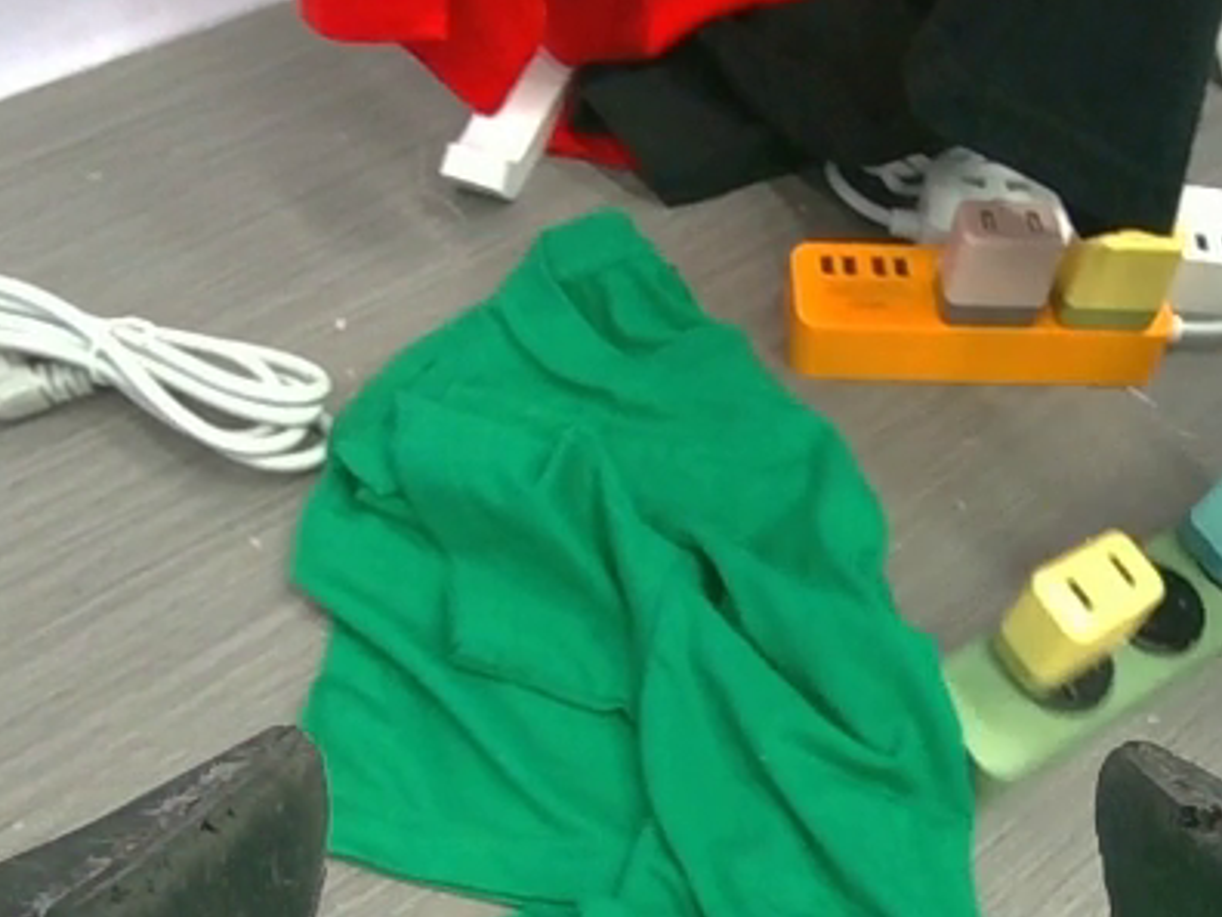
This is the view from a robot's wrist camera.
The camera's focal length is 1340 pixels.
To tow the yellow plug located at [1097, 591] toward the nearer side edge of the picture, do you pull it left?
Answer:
no
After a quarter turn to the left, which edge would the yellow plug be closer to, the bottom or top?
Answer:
top
